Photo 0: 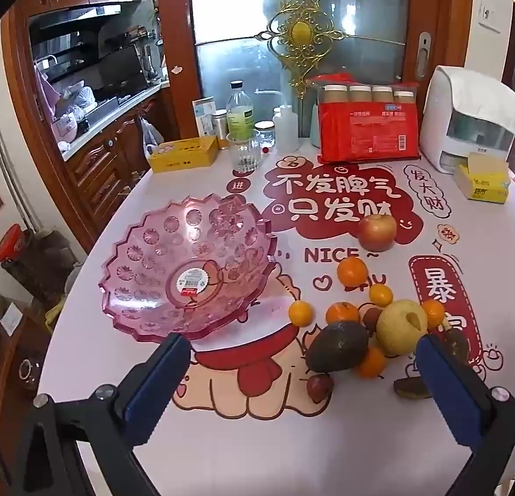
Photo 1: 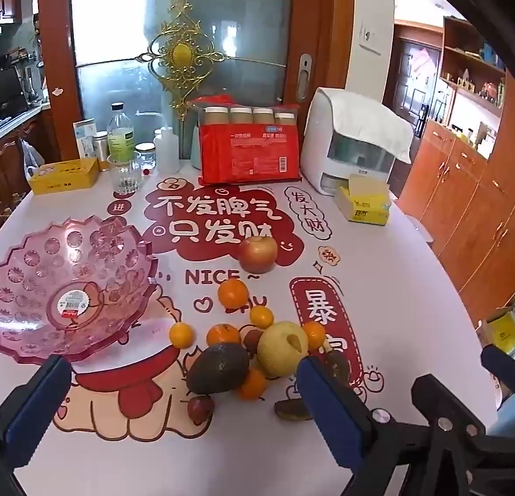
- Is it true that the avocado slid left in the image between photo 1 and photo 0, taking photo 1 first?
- No.
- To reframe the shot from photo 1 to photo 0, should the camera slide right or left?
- Left.
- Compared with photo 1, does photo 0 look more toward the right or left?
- Left.
